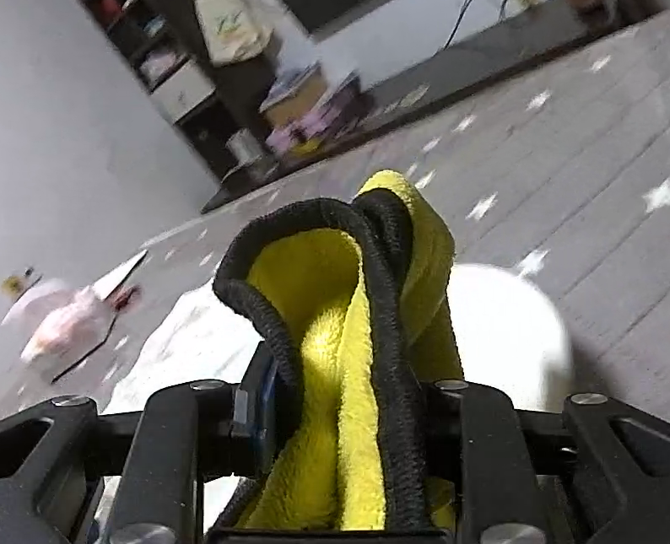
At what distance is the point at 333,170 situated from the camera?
71.9 cm

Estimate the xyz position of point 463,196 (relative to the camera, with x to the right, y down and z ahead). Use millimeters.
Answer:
(95, -55, 457)

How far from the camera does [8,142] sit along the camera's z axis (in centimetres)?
212.7

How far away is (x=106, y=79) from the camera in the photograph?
8.213 feet

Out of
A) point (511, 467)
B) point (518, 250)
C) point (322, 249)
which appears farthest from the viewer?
point (518, 250)

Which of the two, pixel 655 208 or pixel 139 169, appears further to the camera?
pixel 139 169

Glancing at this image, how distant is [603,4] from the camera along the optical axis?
1632mm

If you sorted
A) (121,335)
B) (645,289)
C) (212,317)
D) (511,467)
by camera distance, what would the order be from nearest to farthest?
(511,467)
(645,289)
(212,317)
(121,335)

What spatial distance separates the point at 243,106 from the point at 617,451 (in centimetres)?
266.7

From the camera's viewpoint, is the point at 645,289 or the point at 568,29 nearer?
the point at 645,289

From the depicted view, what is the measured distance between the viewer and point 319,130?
7.859ft

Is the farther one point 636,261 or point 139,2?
point 139,2

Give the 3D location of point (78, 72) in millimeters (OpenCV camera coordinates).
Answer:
(-1083, -819, 2408)

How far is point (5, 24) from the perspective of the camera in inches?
86.07

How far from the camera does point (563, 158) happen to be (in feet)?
1.324

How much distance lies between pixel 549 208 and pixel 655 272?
11.0cm

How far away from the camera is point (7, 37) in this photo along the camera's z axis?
2.187m

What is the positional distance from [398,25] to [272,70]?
0.644m

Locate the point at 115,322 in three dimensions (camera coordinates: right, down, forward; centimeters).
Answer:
(-28.5, 7.0, 78.6)

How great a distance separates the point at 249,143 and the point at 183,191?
0.355 m

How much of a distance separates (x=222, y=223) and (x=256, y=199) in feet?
0.194

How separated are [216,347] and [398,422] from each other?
45.1 cm

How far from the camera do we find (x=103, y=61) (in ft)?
8.224
